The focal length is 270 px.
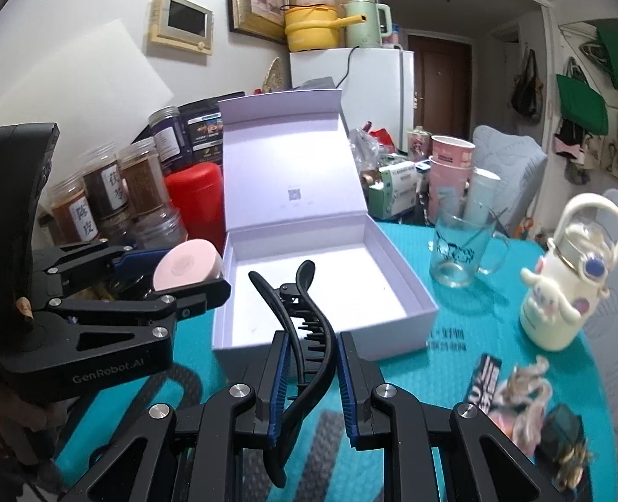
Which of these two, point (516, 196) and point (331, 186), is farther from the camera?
point (516, 196)

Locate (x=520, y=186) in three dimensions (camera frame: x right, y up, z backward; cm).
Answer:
(48.9, 15.9, -46.9)

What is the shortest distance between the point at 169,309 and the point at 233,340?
19.1 cm

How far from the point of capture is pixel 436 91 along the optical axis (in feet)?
9.808

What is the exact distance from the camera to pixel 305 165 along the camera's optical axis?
1.417ft

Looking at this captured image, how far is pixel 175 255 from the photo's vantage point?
0.557ft

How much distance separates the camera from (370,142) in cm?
54.8

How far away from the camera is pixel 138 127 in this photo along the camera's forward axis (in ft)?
1.212

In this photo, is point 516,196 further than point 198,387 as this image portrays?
Yes

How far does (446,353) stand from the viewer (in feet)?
0.832

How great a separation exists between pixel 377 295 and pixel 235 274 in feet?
0.681

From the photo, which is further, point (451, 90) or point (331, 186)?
point (451, 90)

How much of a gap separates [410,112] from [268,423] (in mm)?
1151

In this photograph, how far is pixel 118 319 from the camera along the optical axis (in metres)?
0.099

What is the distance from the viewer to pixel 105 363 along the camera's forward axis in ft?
0.240

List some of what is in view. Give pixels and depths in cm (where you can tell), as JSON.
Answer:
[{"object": "teal mat", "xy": [406, 384]}, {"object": "box", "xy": [248, 332], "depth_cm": 30.0}]

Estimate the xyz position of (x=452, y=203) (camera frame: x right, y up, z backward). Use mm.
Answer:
(206, 71, -344)

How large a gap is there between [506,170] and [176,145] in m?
0.812
